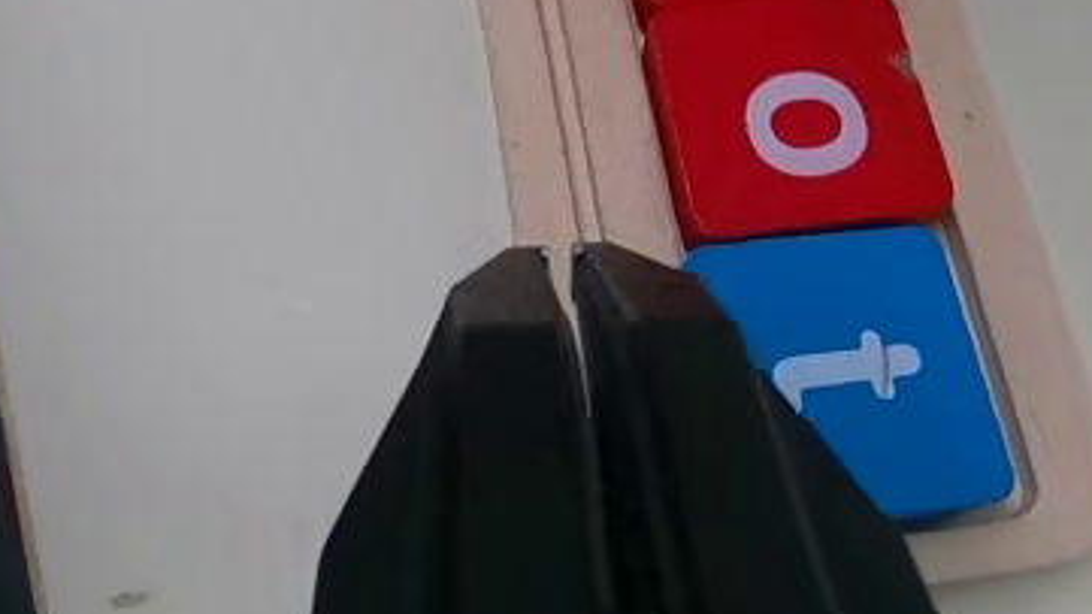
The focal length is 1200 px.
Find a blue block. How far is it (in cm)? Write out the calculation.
Position in the image: (851, 319)
Edge pixels: (810, 236), (901, 518)
Apparent span = sqrt((901 - 810)^2 + (518 - 236)^2) = 296 px
Actual span: about 3.0 cm
Distance from the camera = focal length * actual span / apparent span = 1200 * 3.0 / 296 = 12.2 cm
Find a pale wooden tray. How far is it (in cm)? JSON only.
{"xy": [567, 77], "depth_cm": 14.2}
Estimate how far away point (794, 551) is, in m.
0.063
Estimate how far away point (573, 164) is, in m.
0.137
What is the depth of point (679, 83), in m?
0.136
